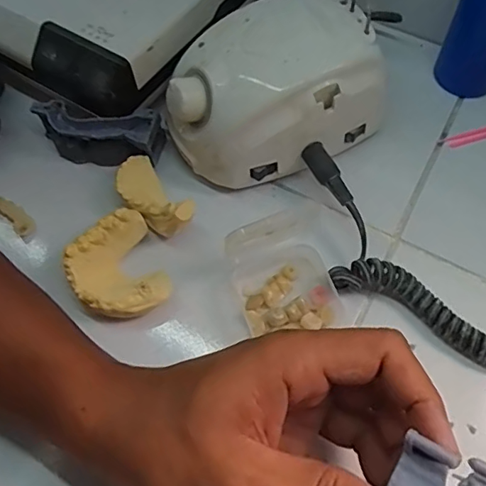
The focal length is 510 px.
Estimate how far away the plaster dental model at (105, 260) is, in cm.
30.2
